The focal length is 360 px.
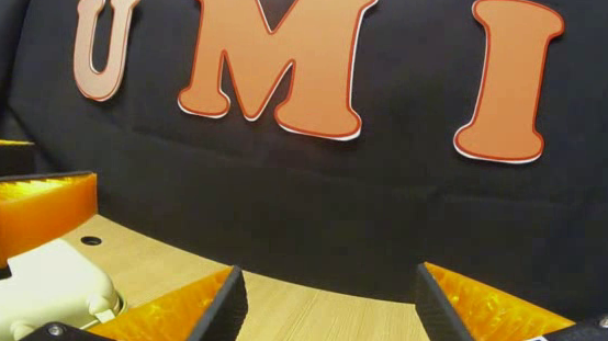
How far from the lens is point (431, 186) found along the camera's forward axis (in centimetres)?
58.9

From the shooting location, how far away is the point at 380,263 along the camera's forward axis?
0.671 meters

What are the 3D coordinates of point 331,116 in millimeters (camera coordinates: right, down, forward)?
(49, -106, 608)

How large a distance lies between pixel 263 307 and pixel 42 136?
97.7 centimetres

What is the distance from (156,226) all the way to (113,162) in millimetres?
223

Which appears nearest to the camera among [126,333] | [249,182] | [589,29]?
[126,333]

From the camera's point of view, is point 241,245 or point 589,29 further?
point 241,245

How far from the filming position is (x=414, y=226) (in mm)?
621

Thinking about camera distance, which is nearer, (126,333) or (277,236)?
(126,333)

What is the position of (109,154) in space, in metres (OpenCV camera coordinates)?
(-0.530, -0.031, 0.862)

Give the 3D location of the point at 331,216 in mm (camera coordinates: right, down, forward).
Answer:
(52, 101, 672)

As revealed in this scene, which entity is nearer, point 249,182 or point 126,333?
point 126,333

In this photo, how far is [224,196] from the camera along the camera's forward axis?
2.459ft

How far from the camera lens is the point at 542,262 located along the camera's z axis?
0.554m

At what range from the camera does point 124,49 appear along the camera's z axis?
760 millimetres

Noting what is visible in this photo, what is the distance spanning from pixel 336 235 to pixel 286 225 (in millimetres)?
103

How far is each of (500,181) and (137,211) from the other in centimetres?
85.5

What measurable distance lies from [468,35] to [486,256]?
1.502 ft

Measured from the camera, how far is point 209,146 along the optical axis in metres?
0.729

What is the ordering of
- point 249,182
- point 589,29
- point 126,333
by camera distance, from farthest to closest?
point 249,182
point 589,29
point 126,333

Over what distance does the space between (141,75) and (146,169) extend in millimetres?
261

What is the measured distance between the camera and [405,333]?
0.577m

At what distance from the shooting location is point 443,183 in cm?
58.1
